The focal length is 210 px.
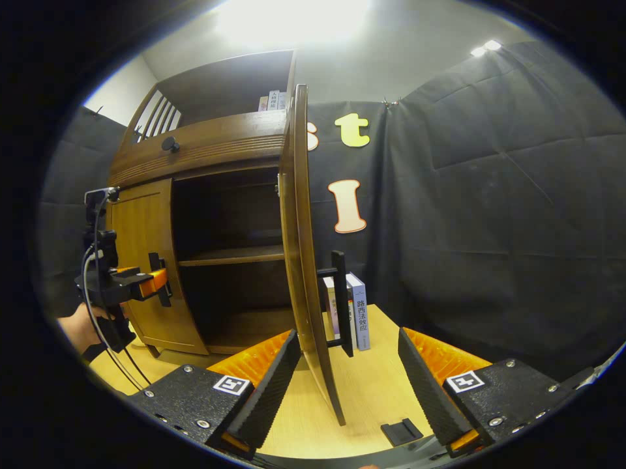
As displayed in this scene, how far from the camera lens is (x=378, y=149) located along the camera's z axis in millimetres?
1116

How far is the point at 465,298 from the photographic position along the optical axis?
0.541 m

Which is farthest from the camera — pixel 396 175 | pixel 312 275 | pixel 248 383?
pixel 396 175

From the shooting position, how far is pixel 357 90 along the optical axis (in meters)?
1.130

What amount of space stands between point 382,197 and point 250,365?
45.49 inches

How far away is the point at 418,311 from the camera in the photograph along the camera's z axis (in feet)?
2.581

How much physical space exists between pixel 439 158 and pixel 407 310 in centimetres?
79.4

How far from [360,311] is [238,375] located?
52.0 cm

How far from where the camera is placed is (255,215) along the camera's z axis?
29.87 inches

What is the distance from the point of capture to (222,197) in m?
0.750

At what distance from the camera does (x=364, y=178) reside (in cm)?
112.6

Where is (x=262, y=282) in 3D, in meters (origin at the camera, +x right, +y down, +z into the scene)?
(-0.204, 0.211, 0.795)

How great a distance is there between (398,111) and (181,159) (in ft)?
3.746

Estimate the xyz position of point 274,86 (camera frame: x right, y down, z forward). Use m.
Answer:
(-0.194, -0.696, 0.662)

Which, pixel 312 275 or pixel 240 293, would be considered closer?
pixel 312 275

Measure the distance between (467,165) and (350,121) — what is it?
32.81 inches

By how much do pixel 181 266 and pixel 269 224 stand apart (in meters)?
0.388

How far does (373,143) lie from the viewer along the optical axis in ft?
3.663

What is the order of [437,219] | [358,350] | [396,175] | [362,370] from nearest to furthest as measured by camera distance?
[362,370]
[358,350]
[437,219]
[396,175]

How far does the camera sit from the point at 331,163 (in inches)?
44.63

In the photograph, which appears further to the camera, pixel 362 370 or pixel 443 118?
pixel 443 118

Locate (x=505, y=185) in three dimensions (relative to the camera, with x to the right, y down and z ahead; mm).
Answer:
(561, -177, 412)

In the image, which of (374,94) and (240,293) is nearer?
(240,293)
